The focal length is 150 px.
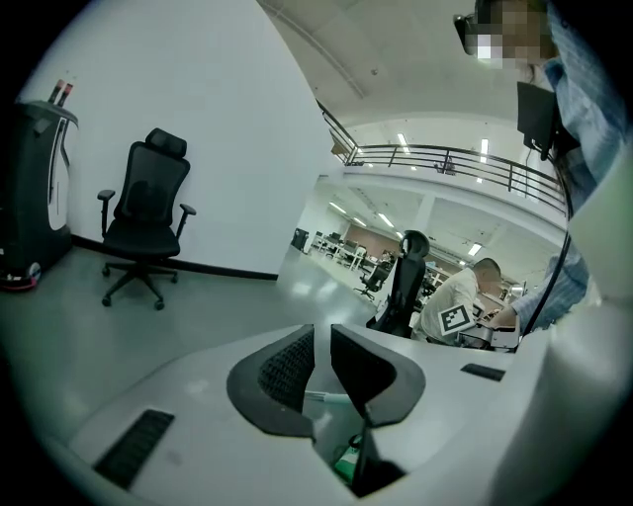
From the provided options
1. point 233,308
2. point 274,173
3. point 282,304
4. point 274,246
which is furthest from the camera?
point 274,246

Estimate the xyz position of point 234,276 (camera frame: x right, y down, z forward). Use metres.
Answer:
(-0.942, 0.258, 1.554)

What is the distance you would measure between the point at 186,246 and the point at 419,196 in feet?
11.39

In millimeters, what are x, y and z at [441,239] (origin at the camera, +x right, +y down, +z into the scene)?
(2943, -333, 2969)

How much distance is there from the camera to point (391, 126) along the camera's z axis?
368.9 cm

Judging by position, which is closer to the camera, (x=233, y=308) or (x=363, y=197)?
(x=233, y=308)

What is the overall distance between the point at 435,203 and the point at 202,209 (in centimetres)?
331.8

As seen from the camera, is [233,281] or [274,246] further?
[274,246]

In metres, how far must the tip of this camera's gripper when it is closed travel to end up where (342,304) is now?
2.25

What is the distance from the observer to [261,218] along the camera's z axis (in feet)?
4.89

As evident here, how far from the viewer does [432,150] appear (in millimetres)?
2397

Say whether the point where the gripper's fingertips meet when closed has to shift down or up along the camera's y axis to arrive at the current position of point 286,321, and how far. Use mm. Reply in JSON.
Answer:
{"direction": "down", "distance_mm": 574}

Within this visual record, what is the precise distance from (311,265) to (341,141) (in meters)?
3.37

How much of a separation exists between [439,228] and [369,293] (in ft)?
7.57

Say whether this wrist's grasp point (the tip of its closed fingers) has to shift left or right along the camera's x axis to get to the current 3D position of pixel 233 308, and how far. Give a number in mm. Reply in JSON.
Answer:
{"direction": "left", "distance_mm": 708}

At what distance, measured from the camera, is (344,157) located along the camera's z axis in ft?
11.48

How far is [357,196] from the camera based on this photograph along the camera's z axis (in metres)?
4.13

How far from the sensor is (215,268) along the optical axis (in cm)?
138.2

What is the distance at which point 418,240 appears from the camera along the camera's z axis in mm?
790

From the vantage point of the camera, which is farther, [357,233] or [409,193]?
[357,233]

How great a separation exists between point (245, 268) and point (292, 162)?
127.0 cm

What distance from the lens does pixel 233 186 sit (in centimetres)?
119.0

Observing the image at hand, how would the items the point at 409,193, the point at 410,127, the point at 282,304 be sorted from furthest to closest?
the point at 410,127, the point at 409,193, the point at 282,304

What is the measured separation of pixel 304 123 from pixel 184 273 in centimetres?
193.3

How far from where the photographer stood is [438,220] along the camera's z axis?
103.64 inches

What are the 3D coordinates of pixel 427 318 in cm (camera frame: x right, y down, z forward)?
(68.7, 41.0, 77.1)

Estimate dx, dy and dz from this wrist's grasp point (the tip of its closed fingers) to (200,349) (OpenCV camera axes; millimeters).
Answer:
(-679, 494, 522)
